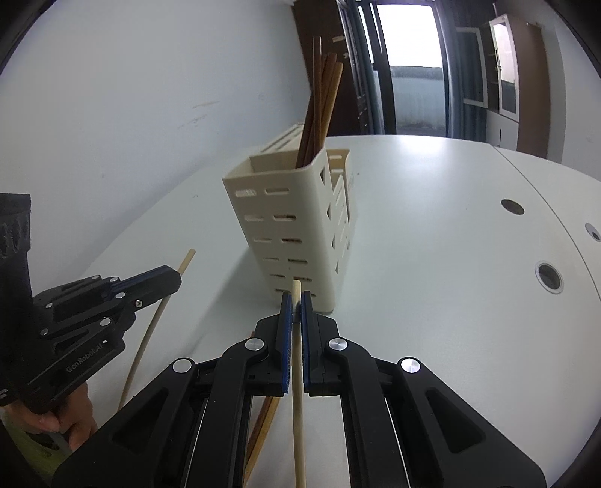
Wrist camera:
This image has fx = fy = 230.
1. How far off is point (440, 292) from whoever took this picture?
22.2 centimetres
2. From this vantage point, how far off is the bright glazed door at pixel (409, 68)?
201.8 centimetres
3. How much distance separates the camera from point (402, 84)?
222.6 centimetres
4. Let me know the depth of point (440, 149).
54.0 centimetres
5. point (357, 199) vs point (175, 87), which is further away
point (175, 87)
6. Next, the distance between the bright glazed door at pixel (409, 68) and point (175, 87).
281.2 centimetres
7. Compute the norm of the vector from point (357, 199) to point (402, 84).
295.4 centimetres
